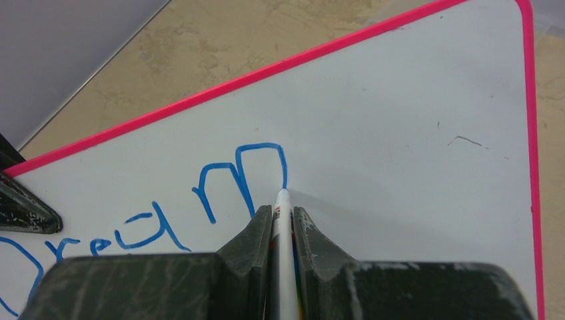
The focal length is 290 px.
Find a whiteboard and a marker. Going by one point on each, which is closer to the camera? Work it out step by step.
Whiteboard: pixel (383, 123), depth ≈ 17.4 cm
Marker: pixel (283, 297), depth ≈ 8.1 cm
Comparison: 8.1 < 17.4
Answer: marker
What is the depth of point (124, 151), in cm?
17.0
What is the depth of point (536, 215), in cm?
20.5
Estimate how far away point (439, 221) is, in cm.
20.1
